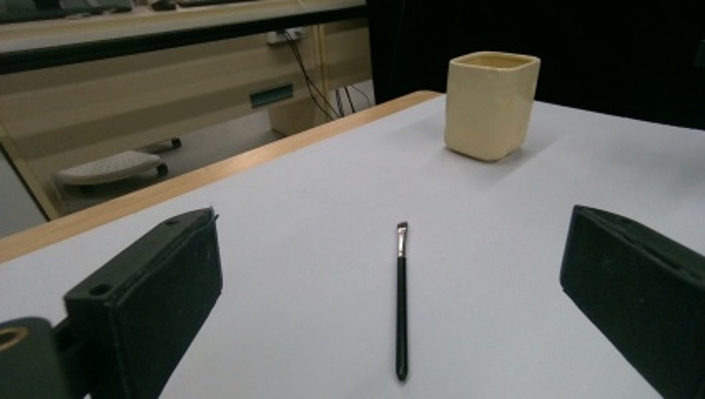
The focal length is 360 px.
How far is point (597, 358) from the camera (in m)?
0.212
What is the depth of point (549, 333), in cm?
22.8
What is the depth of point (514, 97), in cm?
38.5
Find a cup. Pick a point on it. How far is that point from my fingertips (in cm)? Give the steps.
Where the fingertips would meet: at (383, 223), depth ≈ 11.4 cm
Cup: at (493, 78), depth ≈ 37.6 cm
Ahead = object depth - fingertip depth = 37.6 - 11.4 = 26.2 cm
Right of the fingertips ≈ 13.7 cm
Down from the fingertips ≈ -13.4 cm
Straight-line distance = sqrt(ahead^2 + right^2 + down^2) = sqrt(26.2^2 + 13.7^2 + (-13.4)^2) = 32.5 cm
